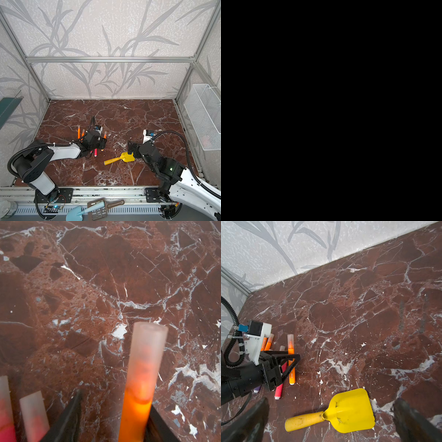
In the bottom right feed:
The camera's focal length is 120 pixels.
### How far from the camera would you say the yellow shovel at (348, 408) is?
About 250 mm from the camera.

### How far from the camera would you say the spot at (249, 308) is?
About 681 mm from the camera.

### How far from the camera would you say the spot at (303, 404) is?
About 314 mm from the camera.

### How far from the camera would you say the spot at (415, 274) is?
About 360 mm from the camera.

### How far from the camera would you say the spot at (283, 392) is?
About 352 mm from the camera.

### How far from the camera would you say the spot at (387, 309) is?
About 344 mm from the camera.

